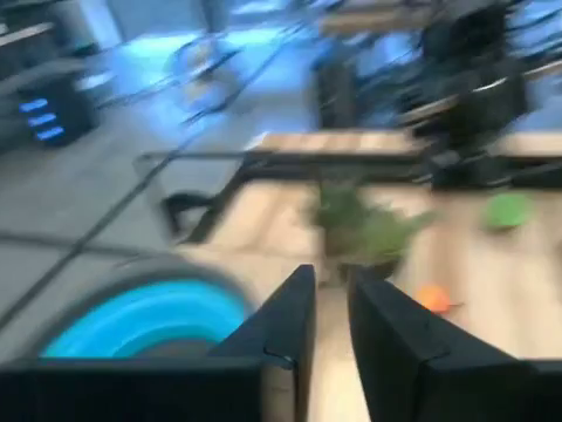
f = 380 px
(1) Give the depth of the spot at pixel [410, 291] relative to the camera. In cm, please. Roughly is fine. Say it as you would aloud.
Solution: Forty-three centimetres.
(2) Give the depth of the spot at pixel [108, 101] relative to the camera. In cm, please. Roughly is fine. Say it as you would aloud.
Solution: Three hundred eighty-six centimetres.
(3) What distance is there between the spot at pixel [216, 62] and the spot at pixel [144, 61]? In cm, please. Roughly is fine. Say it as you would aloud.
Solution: One hundred fifty-two centimetres.
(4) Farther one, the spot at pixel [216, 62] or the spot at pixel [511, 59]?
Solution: The spot at pixel [216, 62].
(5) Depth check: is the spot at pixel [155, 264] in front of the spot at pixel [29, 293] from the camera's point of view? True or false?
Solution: True.
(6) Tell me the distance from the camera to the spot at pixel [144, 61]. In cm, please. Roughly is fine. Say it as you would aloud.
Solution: Four hundred twenty-five centimetres.
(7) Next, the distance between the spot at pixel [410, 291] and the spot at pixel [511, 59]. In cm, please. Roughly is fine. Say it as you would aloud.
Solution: Twenty-six centimetres.
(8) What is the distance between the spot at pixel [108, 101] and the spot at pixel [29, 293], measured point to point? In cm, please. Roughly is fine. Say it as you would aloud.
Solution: Two hundred fifty-seven centimetres.
